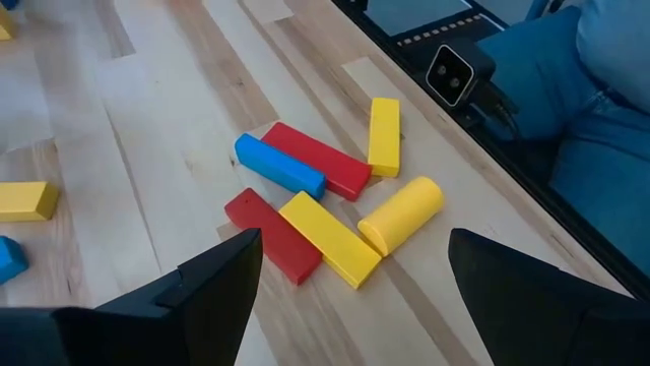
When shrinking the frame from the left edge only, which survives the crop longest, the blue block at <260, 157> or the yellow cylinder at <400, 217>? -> the yellow cylinder
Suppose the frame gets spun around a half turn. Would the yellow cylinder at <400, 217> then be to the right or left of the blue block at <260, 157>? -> left
